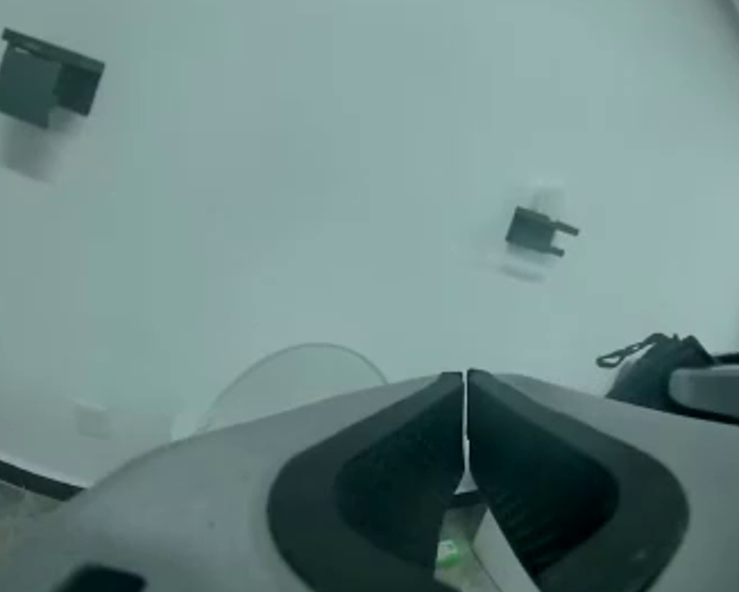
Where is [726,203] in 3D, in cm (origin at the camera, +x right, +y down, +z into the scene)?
(186.3, -38.0, 115.5)

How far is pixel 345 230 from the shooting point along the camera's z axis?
73.6 cm

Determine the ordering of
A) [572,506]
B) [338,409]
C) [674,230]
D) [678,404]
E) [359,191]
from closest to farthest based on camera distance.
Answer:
1. [572,506]
2. [338,409]
3. [678,404]
4. [359,191]
5. [674,230]

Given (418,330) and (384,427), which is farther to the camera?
(418,330)

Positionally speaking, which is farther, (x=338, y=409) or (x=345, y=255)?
(x=345, y=255)

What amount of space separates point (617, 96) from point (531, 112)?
0.385 metres

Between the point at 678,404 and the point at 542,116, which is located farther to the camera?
the point at 542,116

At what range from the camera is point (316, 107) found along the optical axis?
619mm

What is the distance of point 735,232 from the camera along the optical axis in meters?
1.299

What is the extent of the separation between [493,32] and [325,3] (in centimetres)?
40.5

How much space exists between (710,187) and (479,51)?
143.1cm

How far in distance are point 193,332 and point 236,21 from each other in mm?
622

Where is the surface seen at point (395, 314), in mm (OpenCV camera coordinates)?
(62, 45, 850)

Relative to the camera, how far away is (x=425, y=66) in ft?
2.049

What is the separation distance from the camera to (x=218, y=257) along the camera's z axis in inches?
27.33

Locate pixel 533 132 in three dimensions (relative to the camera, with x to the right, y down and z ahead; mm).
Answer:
(420, -417, 748)

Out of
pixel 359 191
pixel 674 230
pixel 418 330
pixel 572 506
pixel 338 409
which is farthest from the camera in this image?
pixel 674 230

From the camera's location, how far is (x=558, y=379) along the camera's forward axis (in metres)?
1.148

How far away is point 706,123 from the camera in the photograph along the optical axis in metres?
0.909

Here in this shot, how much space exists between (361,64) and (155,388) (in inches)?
32.80

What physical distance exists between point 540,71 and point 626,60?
41.1cm

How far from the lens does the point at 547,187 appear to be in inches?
32.31

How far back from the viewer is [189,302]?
0.714m
